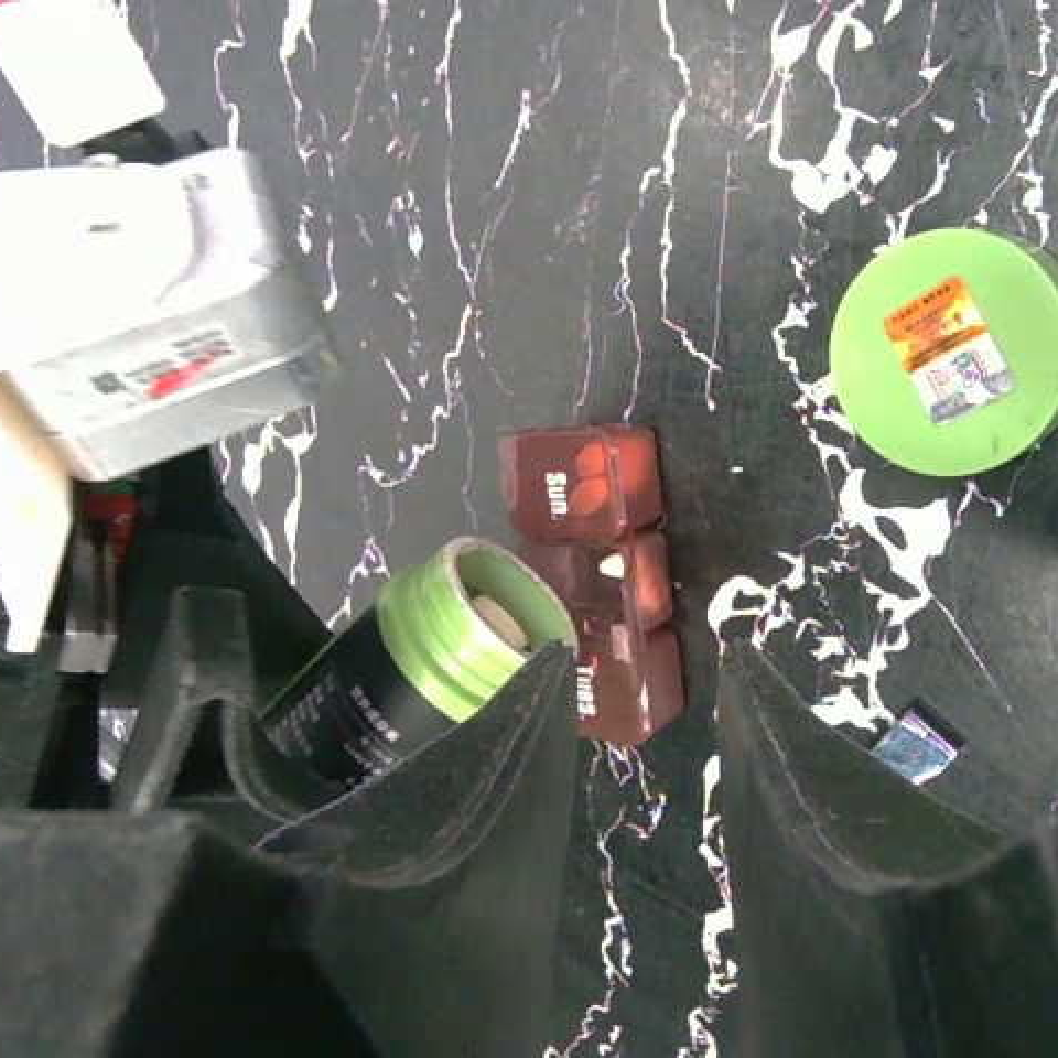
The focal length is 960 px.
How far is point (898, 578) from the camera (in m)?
0.227
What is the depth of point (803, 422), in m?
0.231
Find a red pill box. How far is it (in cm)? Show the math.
Position in the image: (580, 472)
Endpoints: (504, 488), (658, 481)
Apparent size = √((658 - 504)² + (488 - 481)²) = 154 px
Real size ≈ 4.2 cm
Depth = focal length · real size / apparent size = 960 · 4.2 / 154 = 26.2 cm
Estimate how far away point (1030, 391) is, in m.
0.183
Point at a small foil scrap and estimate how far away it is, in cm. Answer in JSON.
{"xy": [918, 748], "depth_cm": 22.7}
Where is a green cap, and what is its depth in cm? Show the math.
Position in the image: (962, 318)
Endpoints: (959, 230), (959, 474)
Apparent size = 474 - 230 = 244 px
Real size ≈ 4.8 cm
Depth = focal length · real size / apparent size = 960 · 4.8 / 244 = 18.9 cm
